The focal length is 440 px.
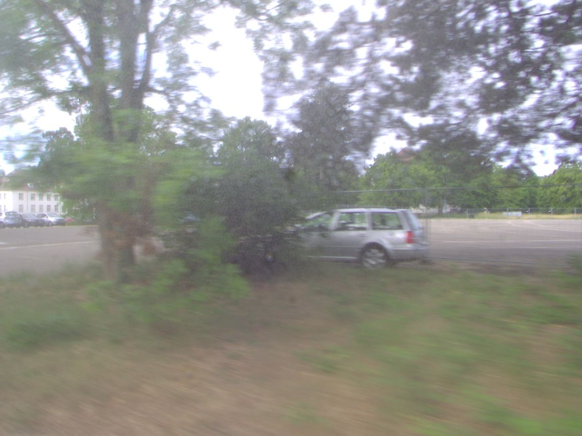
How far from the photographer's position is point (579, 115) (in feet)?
34.0

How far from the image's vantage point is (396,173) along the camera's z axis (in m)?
78.5

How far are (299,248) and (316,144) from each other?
175 centimetres

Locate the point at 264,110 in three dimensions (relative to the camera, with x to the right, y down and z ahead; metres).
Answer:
(-0.41, -1.57, 6.71)

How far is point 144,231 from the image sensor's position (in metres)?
4.56

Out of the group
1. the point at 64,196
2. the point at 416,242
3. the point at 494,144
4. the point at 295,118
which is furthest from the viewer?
the point at 494,144

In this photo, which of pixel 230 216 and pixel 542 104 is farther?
pixel 542 104

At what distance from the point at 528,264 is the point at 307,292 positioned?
792 cm

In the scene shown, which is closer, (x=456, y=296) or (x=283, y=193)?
(x=456, y=296)

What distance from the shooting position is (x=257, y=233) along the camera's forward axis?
8.89 m

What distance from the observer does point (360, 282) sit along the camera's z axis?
856cm

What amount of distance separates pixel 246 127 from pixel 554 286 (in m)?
6.94

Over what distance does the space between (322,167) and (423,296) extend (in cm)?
269

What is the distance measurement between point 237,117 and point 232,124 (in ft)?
1.21

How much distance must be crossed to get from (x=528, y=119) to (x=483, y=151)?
1.26 m

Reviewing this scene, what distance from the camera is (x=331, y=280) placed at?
8192mm

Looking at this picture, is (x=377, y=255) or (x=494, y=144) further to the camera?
(x=494, y=144)

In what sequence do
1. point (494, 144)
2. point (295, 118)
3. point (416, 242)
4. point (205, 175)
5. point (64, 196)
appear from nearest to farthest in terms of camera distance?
point (205, 175), point (64, 196), point (295, 118), point (416, 242), point (494, 144)

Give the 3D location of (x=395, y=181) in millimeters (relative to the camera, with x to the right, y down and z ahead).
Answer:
(18306, -6260, 80008)

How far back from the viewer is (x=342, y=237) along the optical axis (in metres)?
10.5

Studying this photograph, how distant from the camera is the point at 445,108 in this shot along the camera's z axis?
34.3 ft

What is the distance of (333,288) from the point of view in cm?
775

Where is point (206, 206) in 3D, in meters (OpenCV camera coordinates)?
(-1.25, -0.17, 6.43)
